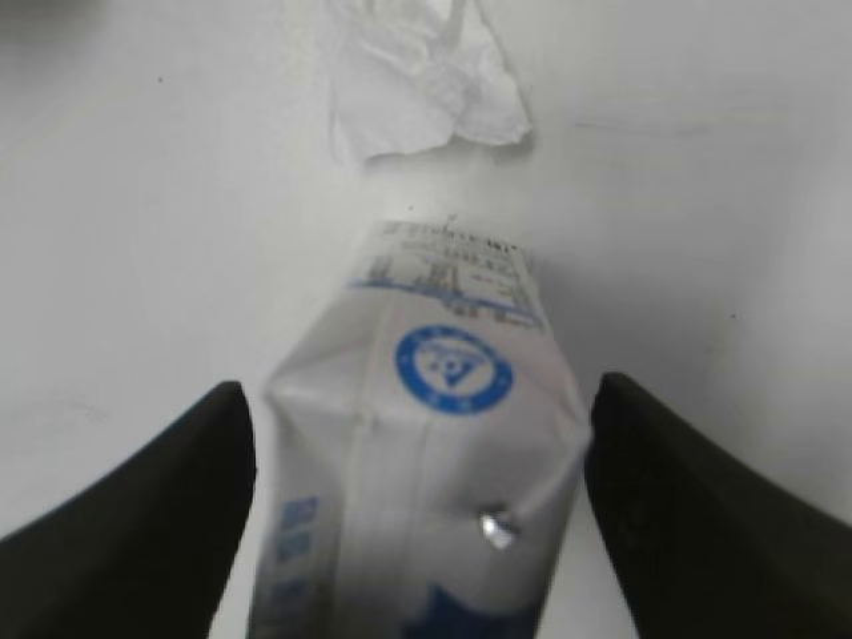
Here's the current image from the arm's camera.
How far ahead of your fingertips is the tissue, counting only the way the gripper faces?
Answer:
40 mm ahead.
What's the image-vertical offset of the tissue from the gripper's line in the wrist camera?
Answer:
About 58 mm up.
